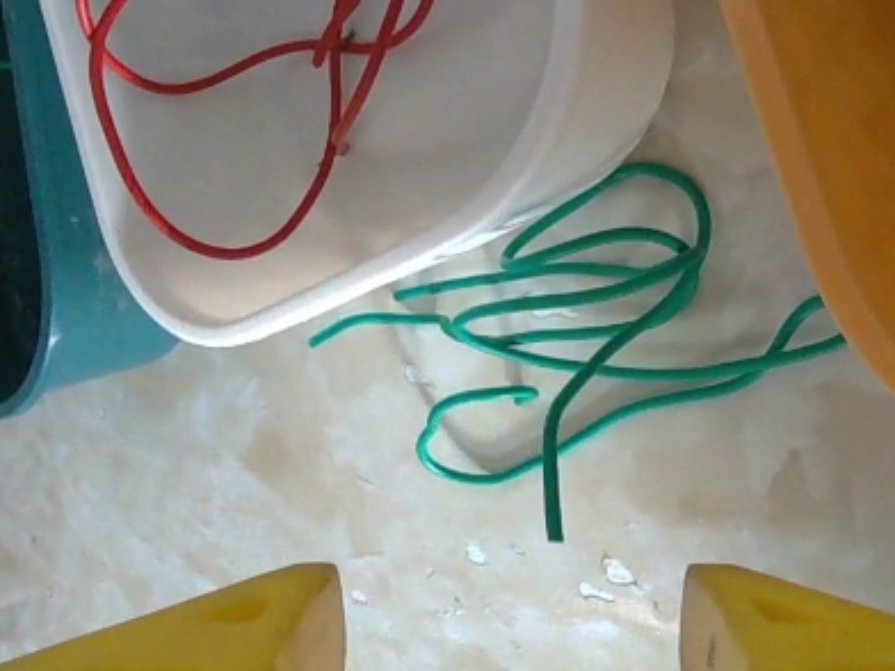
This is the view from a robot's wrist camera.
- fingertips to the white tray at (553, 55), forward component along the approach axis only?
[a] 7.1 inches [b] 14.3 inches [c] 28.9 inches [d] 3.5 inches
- d
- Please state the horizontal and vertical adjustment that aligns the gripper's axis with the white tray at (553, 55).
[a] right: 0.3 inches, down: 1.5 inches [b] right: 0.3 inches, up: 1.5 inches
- b
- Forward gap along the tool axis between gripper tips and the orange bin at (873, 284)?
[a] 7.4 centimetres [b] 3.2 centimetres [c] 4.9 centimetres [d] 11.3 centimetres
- c
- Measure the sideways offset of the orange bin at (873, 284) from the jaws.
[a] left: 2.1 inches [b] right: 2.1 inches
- b
